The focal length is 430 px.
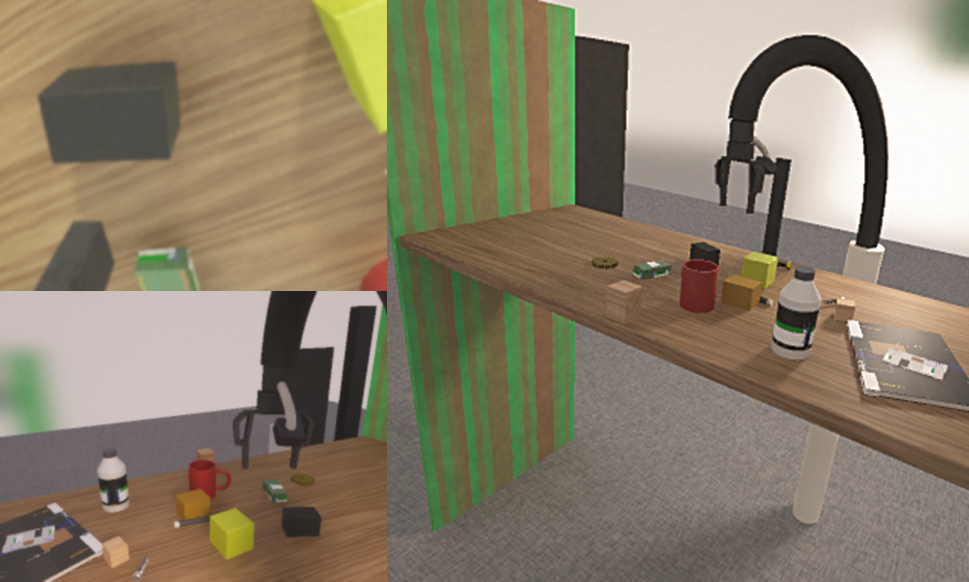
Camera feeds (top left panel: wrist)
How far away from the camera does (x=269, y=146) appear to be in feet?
0.803

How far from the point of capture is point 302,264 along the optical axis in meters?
0.284

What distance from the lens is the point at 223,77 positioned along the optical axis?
0.751ft

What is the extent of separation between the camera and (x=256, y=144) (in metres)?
0.245

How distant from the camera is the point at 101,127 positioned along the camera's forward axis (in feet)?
0.657

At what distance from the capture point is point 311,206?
261 millimetres

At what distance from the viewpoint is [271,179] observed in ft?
0.836
